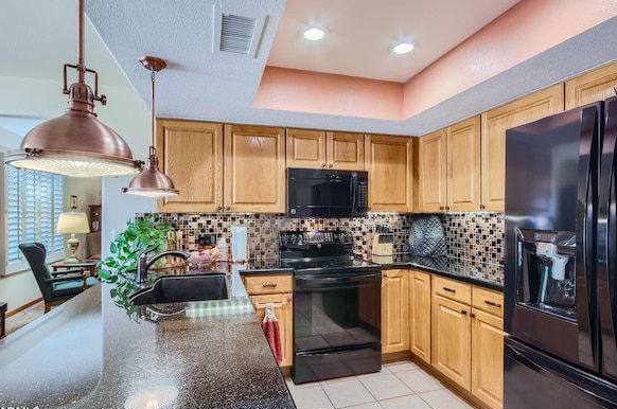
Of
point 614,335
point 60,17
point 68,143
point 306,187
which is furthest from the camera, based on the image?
point 306,187

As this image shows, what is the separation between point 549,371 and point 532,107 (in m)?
1.58

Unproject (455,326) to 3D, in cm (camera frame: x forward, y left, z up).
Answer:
(233, -108, -90)

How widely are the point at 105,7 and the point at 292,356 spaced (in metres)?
2.48

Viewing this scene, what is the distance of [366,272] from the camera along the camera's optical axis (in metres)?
2.66

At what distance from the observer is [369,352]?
8.70 feet

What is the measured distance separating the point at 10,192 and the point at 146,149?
2.67m

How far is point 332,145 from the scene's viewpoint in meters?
3.04

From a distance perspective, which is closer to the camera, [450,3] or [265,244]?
[450,3]

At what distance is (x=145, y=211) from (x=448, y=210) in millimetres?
2772

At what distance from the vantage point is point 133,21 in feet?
4.54

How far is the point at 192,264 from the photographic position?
249cm

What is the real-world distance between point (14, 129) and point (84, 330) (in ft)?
15.5

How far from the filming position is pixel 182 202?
2743 mm

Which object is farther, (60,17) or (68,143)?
(60,17)

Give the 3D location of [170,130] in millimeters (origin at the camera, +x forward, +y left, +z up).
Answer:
(2731, 1201, 637)

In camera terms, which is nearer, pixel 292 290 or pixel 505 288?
pixel 505 288

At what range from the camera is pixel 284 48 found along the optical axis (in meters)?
2.13

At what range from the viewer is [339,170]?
3.03 meters

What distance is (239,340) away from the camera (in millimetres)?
1011

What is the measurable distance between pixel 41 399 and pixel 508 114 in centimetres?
274

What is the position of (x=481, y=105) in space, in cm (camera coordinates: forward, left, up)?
(233, -126, 72)

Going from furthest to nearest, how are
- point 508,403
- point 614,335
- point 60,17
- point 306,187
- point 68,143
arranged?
point 306,187 → point 60,17 → point 508,403 → point 614,335 → point 68,143
